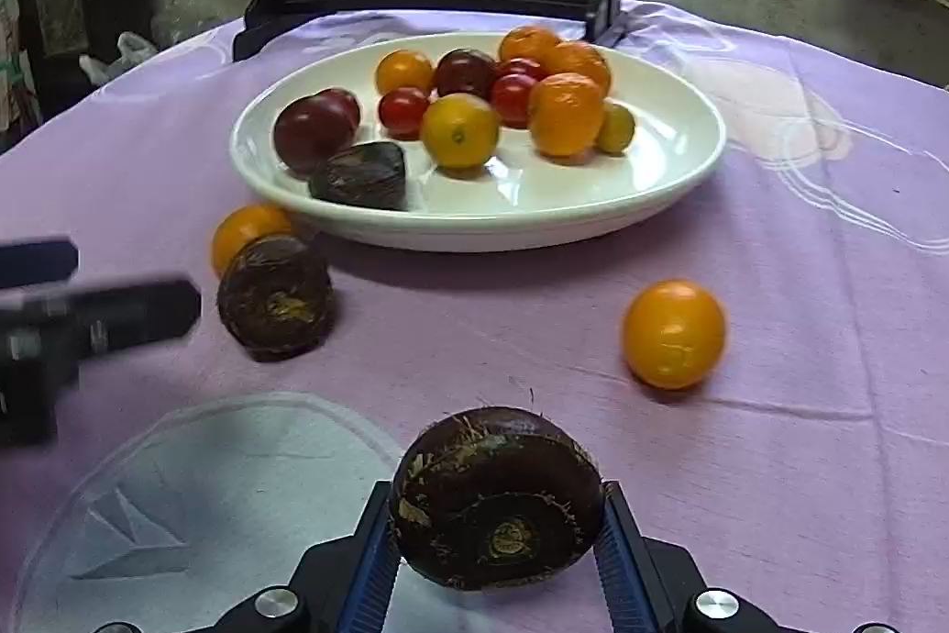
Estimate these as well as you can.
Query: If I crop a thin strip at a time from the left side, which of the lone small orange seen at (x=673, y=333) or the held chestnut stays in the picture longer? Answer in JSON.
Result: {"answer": "the lone small orange"}
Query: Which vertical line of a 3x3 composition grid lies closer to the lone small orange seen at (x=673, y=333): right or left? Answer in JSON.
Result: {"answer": "right"}
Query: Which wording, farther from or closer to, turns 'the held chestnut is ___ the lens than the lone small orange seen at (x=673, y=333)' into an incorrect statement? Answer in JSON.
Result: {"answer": "farther from"}
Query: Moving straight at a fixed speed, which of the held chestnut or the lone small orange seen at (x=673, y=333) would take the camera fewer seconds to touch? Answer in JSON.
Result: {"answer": "the held chestnut"}
